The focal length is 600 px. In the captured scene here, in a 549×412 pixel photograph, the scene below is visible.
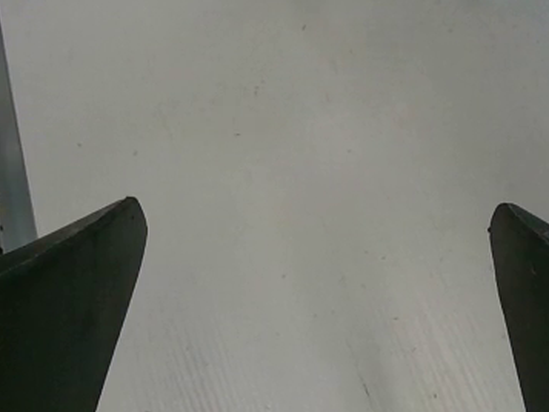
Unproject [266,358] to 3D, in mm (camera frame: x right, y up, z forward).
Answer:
(-3, -83, 341)

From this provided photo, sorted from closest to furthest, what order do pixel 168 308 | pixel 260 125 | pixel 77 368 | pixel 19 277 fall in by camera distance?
pixel 19 277
pixel 77 368
pixel 168 308
pixel 260 125

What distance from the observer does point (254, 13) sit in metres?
0.41

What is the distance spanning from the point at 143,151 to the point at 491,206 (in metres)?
0.22

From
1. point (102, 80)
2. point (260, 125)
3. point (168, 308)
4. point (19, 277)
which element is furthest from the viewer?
point (102, 80)

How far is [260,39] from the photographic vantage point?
40.5 cm

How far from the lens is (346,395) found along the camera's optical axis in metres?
0.33

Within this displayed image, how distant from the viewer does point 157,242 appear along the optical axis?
1.220 feet

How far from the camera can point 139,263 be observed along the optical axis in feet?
0.51

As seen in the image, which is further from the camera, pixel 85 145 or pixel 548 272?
pixel 85 145

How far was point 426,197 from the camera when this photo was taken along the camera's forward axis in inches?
13.97

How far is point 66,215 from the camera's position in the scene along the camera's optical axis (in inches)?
15.18

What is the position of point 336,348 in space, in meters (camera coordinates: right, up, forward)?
(0.034, -0.077, 0.337)

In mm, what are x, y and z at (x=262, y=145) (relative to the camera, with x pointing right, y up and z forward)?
(-7, 39, 381)

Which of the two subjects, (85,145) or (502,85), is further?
(85,145)

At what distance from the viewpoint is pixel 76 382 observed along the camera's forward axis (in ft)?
0.40

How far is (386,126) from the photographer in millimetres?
373

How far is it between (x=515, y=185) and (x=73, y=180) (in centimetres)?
27.4

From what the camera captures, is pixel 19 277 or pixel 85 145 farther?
pixel 85 145

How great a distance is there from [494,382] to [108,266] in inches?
9.96

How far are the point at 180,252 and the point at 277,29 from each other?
162 millimetres

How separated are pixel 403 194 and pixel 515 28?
14.1 cm

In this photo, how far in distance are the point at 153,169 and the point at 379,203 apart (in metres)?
0.14
